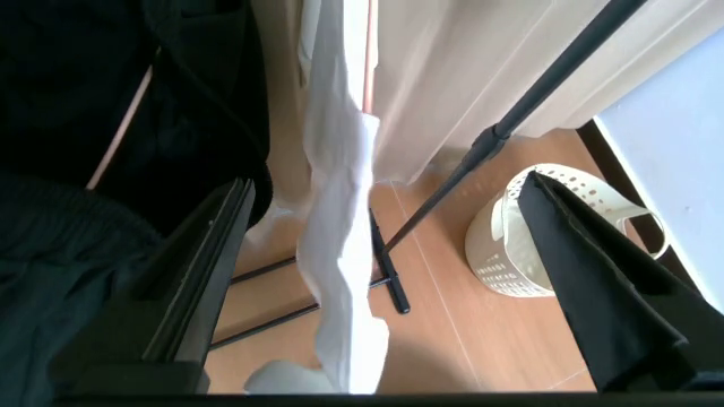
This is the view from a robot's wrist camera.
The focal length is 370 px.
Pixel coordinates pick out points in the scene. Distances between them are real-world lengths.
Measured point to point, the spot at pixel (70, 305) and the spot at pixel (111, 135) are 106mm apart.
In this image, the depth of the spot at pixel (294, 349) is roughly 1105mm.
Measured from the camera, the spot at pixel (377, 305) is 1171mm away.
